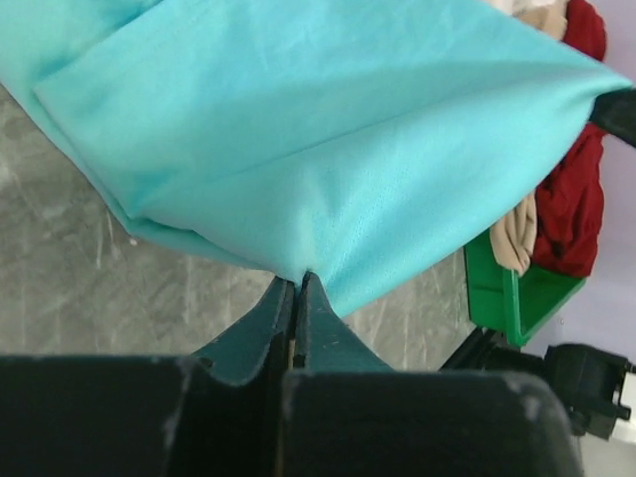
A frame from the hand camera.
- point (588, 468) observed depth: 35.7 in
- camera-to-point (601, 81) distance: 8.3 in
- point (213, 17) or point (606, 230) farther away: point (606, 230)
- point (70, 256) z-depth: 8.9 in
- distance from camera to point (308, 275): 5.5 in
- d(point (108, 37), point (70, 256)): 4.5 in
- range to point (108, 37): 8.8 in
